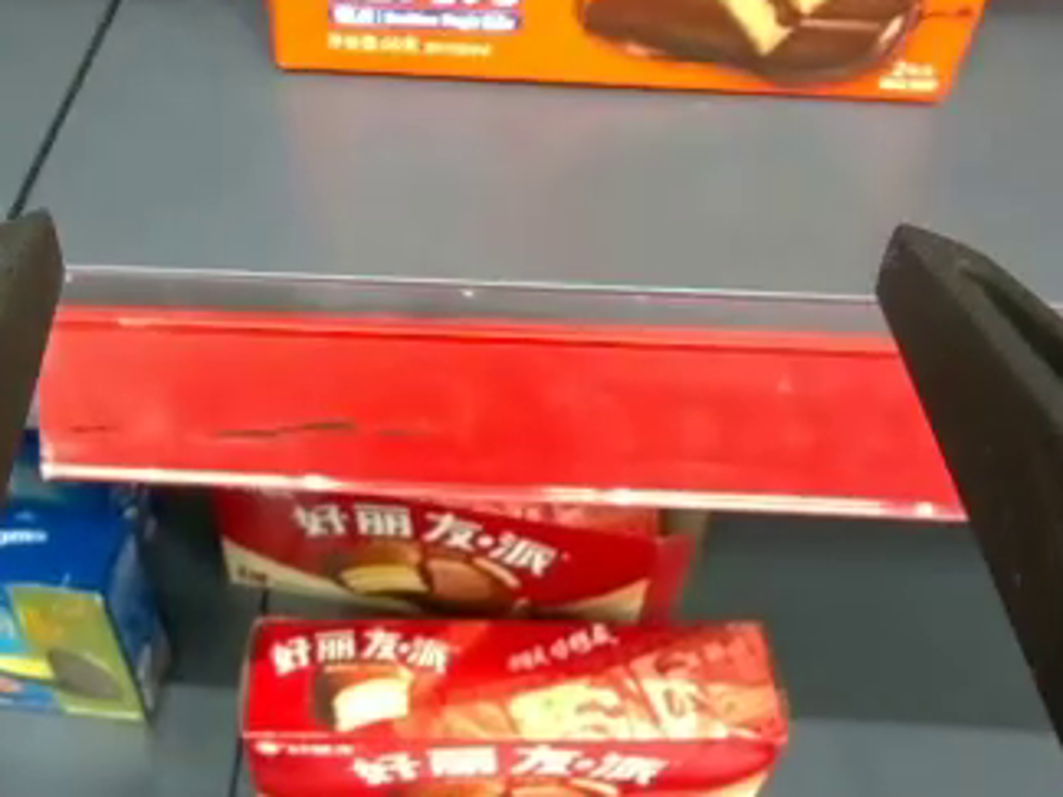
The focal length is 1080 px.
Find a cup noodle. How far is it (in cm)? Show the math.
Pixel: (388, 552)
Edges: (225, 547), (687, 567)
Apparent size = sqrt((687 - 225)^2 + (567 - 547)^2) = 462 px
Physical size ≈ 24.9 cm
Depth = focal length * physical size / apparent size = 1080 * 24.9 / 462 = 58.2 cm
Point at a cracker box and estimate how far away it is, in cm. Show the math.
Pixel: (533, 729)
Edges: (244, 724), (785, 731)
Apparent size = sqrt((785 - 244)^2 + (731 - 724)^2) = 541 px
Physical size ≈ 23.7 cm
Depth = focal length * physical size / apparent size = 1080 * 23.7 / 541 = 47.3 cm
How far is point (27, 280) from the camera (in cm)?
11.3
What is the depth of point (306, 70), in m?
0.298
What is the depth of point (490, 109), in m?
0.284
